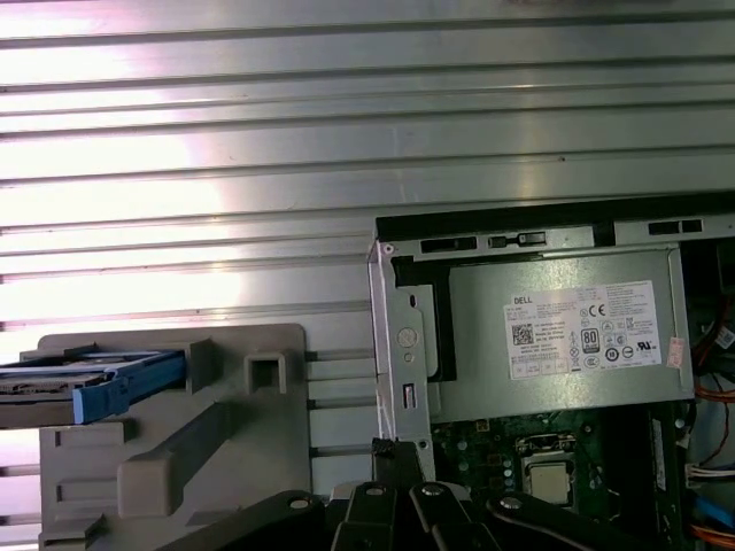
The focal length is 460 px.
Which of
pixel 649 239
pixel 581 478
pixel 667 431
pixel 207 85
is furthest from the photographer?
pixel 207 85

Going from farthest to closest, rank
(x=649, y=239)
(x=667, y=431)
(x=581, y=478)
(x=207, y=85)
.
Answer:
(x=207, y=85) → (x=581, y=478) → (x=667, y=431) → (x=649, y=239)

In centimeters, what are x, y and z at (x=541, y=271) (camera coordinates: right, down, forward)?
(8.6, -0.5, 22.5)

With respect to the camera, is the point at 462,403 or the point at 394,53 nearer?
the point at 462,403

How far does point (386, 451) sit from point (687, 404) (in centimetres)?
33.6

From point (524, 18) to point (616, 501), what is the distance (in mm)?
411

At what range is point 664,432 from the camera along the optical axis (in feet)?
1.112

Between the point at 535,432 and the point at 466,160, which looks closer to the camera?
the point at 535,432

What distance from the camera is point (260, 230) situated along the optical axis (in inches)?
15.03

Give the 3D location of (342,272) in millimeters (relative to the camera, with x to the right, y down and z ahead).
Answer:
(-21, -7, 382)

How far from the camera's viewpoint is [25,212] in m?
0.378

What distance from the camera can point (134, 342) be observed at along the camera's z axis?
1.220 feet

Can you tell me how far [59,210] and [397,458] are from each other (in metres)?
0.376

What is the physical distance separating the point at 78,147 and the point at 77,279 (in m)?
0.112

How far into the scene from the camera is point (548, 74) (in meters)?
0.392

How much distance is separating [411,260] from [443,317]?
1.21 inches

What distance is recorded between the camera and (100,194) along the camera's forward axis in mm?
380

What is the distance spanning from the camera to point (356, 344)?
38.1cm

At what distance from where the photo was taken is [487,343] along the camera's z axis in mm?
224

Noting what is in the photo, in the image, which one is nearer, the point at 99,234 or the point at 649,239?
the point at 649,239

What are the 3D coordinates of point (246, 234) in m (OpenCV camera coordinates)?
(-0.102, -0.039, 0.381)

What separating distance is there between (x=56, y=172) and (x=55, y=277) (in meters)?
0.088

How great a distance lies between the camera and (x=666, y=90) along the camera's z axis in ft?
1.294
